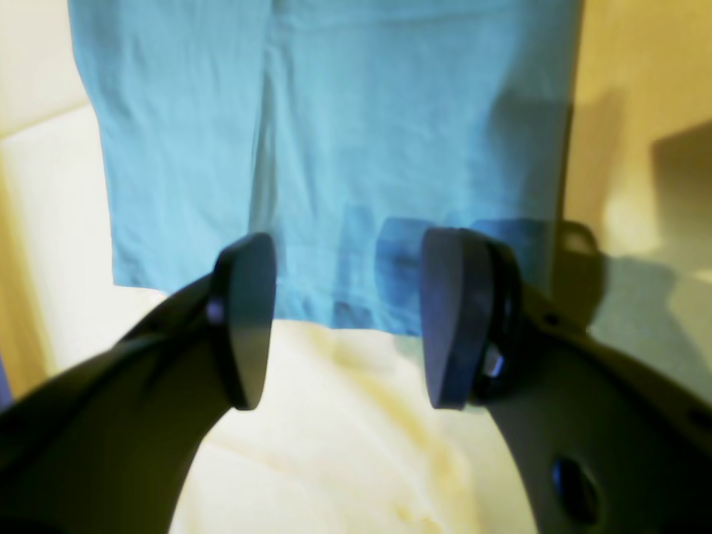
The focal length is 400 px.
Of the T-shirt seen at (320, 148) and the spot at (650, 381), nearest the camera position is the spot at (650, 381).
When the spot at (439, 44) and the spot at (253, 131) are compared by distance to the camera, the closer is the spot at (439, 44).
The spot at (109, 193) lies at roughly 277mm from the camera.
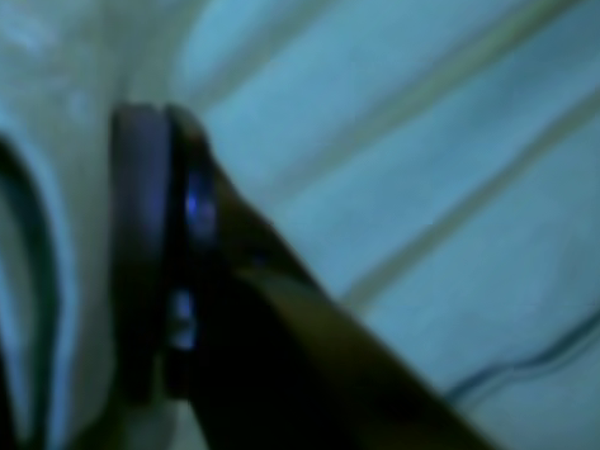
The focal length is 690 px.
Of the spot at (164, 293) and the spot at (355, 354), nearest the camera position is the spot at (355, 354).
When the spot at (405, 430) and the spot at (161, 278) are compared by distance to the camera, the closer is the spot at (405, 430).
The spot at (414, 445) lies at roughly 67mm from the camera.
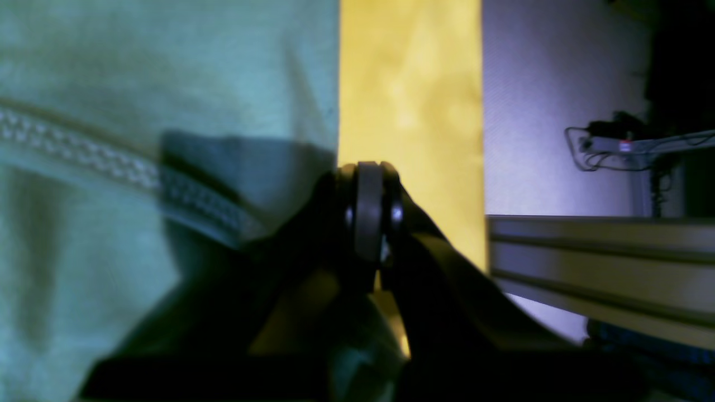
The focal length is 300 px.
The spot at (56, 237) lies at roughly 87mm from the camera.
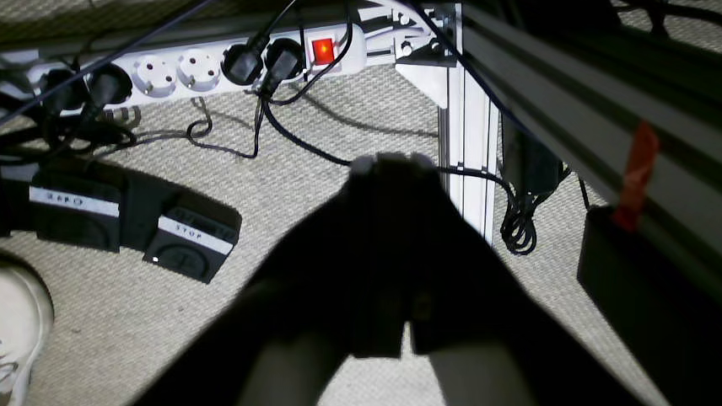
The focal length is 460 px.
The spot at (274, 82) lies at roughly 464mm from the camera.
